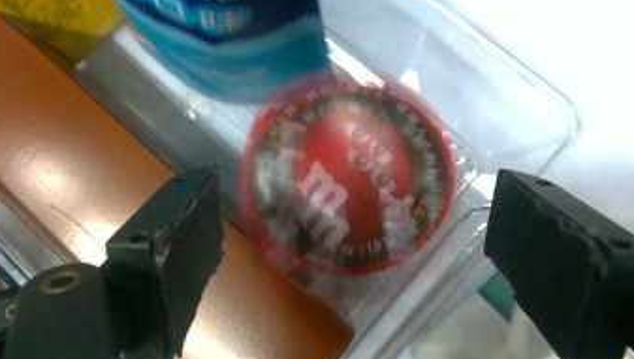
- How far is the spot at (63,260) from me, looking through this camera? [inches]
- I'd say 5.5 inches.
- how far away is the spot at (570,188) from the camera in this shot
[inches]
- Roughly 8.0 inches.
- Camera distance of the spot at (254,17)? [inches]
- I'd say 4.2 inches.
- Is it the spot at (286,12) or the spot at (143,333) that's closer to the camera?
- I'd say the spot at (143,333).
